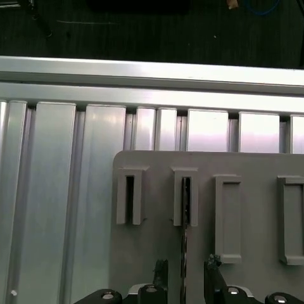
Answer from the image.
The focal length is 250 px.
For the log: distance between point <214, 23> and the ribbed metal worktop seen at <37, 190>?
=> 102.8 centimetres.
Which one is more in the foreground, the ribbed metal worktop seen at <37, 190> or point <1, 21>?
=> The ribbed metal worktop seen at <37, 190>.
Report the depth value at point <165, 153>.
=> 18.2 centimetres.
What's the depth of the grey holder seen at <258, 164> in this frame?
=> 17.8 centimetres.
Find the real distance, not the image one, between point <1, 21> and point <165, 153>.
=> 119.5 centimetres.
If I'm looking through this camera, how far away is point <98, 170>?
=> 18.9 centimetres.
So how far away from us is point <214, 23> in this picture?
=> 99.6 centimetres.
